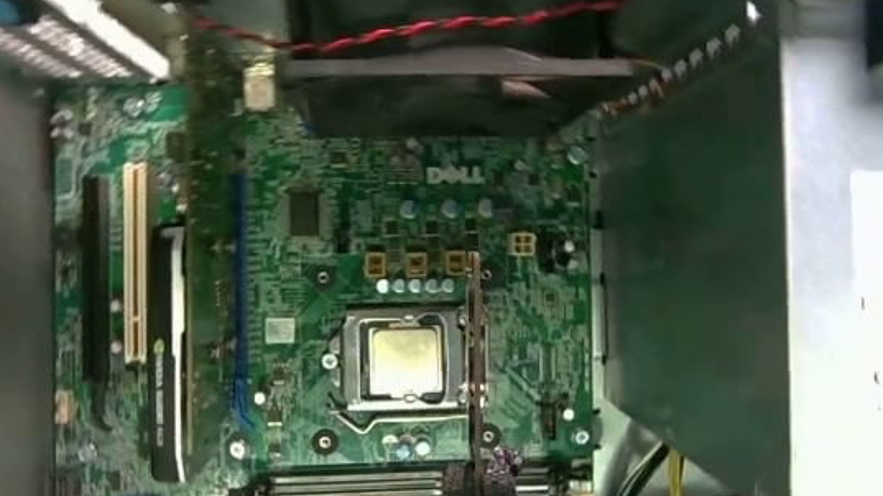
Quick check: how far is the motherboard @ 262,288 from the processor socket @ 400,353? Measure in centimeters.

7.0 cm

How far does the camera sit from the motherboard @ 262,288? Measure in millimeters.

297 mm

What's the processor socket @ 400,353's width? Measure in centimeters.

5.5 cm

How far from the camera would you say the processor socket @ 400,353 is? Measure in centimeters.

29.5 cm

